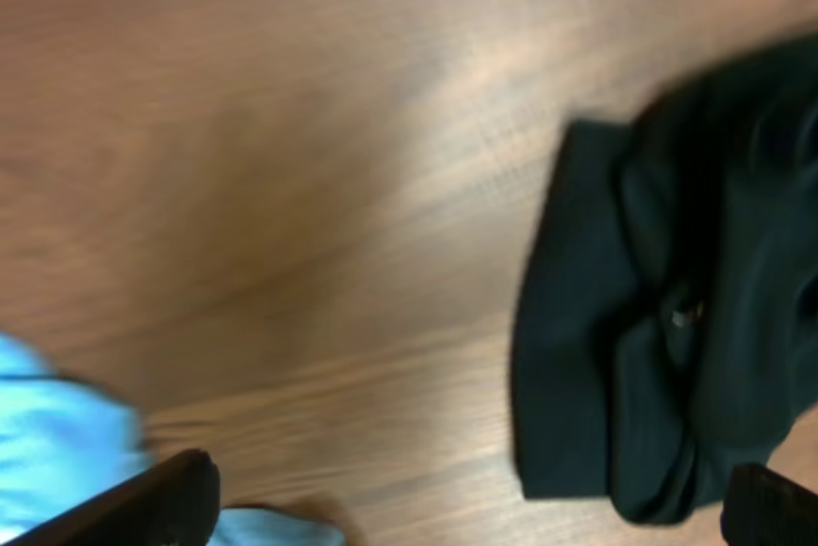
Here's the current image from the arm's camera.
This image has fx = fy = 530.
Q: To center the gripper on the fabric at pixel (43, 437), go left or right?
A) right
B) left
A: B
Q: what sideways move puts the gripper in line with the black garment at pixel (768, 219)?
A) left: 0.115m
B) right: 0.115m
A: B
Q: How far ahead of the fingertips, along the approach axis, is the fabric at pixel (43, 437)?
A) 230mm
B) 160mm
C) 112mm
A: C
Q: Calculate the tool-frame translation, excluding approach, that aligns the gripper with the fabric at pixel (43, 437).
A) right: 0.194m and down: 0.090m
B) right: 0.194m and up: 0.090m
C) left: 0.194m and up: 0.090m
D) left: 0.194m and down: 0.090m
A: D
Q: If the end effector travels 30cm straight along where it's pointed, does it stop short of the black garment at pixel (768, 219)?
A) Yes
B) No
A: B
